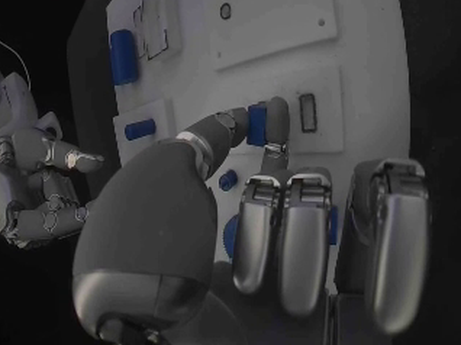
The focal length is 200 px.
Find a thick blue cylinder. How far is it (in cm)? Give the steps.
Position in the image: (123, 51)
Edges: (121, 29), (126, 83)
Size in the image = sqrt((126 - 121)^2 + (83 - 29)^2) = 54 px
Actual size ≈ 5.8 cm
Distance = focal length * actual size / size in the image = 200 * 5.8 / 54 = 21.5 cm
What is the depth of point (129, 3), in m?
0.239
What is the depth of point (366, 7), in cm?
10.1
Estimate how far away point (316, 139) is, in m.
0.133
